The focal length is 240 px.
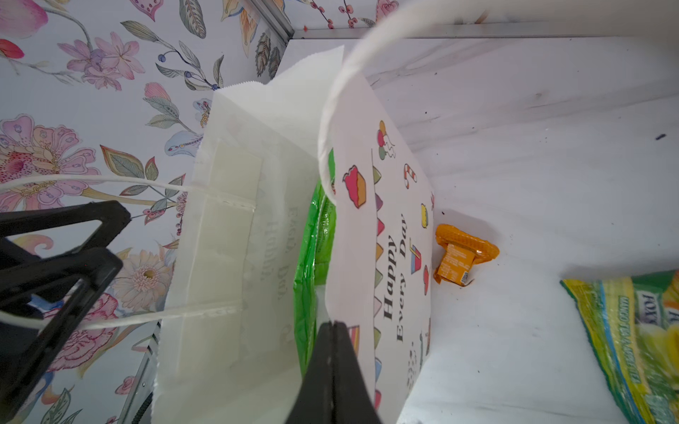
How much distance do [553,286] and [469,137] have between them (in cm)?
19.3

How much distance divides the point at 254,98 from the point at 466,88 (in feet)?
1.066

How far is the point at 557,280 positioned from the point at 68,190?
70.8cm

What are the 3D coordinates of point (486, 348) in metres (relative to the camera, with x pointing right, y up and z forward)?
(0.182, -0.161, 0.280)

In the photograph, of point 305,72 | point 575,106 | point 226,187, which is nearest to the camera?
point 305,72

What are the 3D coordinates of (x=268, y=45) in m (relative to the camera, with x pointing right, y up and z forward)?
(-0.154, 0.361, 0.582)

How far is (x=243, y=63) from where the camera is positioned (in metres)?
0.547

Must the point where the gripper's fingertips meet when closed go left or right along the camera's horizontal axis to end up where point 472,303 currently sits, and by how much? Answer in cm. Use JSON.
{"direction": "right", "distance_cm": 17.4}

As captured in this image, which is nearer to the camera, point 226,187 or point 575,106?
point 226,187

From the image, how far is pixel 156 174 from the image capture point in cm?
48.6

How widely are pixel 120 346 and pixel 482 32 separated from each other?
92.0 centimetres

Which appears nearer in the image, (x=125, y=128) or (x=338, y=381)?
(x=338, y=381)

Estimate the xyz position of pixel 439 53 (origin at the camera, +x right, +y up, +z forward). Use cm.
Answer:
(17.2, 22.3, 37.9)

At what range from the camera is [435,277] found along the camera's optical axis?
1.023 ft

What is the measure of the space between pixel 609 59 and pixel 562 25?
3.03 inches

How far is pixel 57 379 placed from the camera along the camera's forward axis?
46.9 centimetres

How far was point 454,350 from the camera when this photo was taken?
0.294m

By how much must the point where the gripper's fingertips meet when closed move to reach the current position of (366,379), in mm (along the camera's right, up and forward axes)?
(17, -32, 24)

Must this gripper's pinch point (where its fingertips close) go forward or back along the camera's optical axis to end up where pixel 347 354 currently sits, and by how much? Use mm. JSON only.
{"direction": "back", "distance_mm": 20}

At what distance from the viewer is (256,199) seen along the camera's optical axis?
0.189m

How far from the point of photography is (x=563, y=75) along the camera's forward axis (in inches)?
11.63

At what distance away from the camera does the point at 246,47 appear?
1.771ft

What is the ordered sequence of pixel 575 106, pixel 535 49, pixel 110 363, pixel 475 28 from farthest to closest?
pixel 110 363 → pixel 475 28 → pixel 535 49 → pixel 575 106

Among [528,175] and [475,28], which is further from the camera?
[475,28]

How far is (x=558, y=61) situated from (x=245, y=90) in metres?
0.386

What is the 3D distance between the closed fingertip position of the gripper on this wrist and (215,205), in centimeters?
11.9

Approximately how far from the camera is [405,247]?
190mm
